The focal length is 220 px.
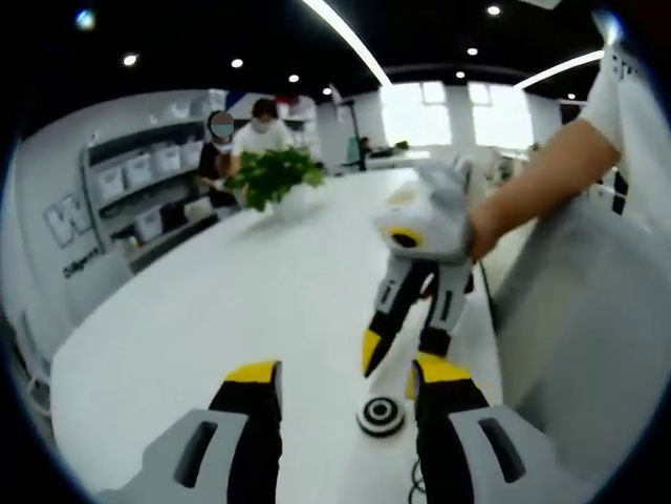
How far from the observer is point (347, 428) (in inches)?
6.58

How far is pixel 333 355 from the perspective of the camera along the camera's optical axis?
10.09 inches

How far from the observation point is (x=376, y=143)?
447.7 cm

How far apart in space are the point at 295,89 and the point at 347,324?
4855 mm

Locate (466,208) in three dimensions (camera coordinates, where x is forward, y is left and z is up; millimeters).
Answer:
(158, -101, 40)

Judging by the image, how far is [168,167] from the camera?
148.3 centimetres

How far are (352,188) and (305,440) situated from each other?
117.7cm

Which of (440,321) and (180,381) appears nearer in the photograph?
(440,321)

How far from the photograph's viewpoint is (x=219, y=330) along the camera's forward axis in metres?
0.327

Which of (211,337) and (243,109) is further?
(243,109)

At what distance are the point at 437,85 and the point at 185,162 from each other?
485.6cm

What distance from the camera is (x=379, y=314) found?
8.53 inches

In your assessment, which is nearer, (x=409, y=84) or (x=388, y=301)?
(x=388, y=301)

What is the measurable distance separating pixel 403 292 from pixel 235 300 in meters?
0.336

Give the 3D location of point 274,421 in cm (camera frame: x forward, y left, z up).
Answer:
(7.4, 2.9, -7.0)

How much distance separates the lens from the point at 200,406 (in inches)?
7.54

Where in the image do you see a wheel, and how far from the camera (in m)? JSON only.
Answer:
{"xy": [380, 417], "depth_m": 0.157}

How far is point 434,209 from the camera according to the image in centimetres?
14.9
